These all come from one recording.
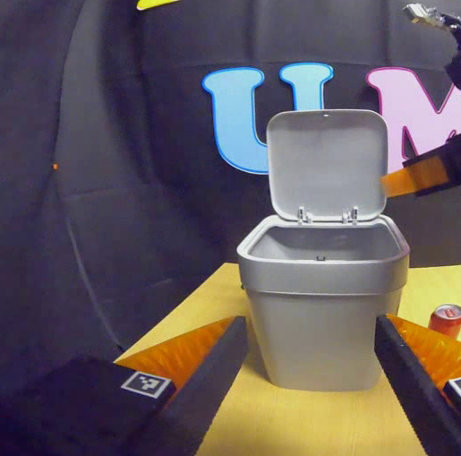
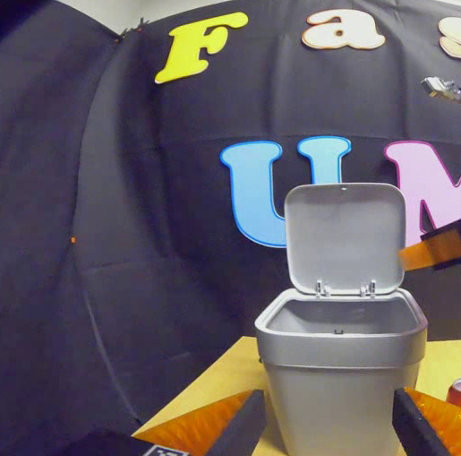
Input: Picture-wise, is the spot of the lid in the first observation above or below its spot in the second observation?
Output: above
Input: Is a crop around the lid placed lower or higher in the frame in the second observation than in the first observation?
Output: lower
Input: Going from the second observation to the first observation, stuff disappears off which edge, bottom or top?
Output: top
